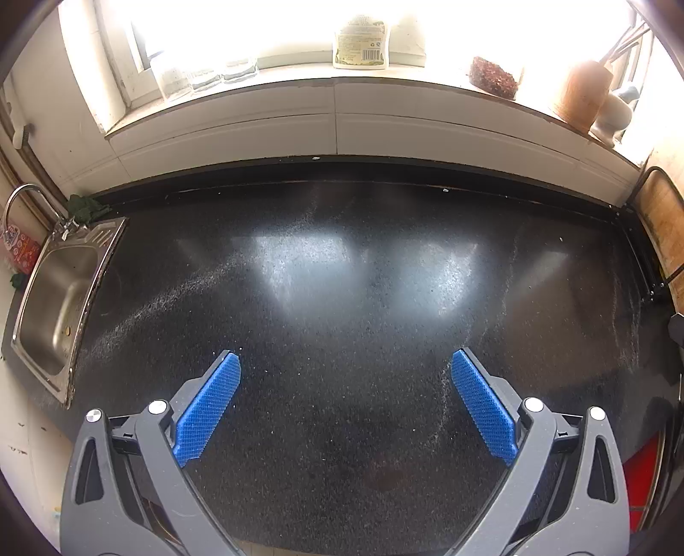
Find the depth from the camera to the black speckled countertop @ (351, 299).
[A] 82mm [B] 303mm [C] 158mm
[B] 303mm
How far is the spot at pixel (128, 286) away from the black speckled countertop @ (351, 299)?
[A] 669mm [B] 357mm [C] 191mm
[B] 357mm
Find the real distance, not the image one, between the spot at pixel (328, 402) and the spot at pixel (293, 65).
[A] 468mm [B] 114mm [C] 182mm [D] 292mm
[A] 468mm
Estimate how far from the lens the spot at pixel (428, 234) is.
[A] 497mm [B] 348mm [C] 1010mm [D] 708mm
[B] 348mm
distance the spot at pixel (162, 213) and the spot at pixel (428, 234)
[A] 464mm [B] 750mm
[A] 464mm
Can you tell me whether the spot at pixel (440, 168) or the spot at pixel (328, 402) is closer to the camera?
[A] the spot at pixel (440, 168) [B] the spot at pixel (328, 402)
[B] the spot at pixel (328, 402)
